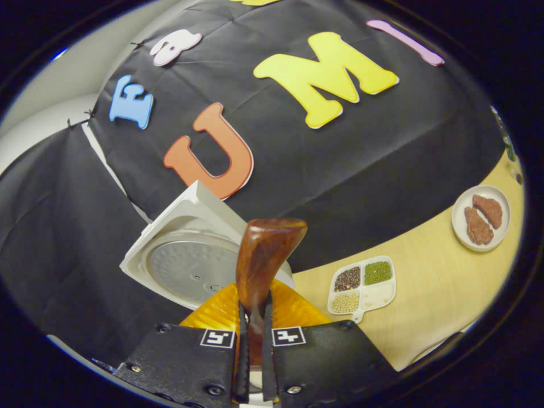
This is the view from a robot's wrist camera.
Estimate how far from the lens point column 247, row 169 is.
48.8 centimetres.
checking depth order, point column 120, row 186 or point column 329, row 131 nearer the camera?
Point column 329, row 131.
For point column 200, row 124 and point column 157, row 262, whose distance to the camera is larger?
Point column 200, row 124.
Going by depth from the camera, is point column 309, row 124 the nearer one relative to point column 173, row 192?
Yes.
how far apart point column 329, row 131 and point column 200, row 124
36.2 centimetres.
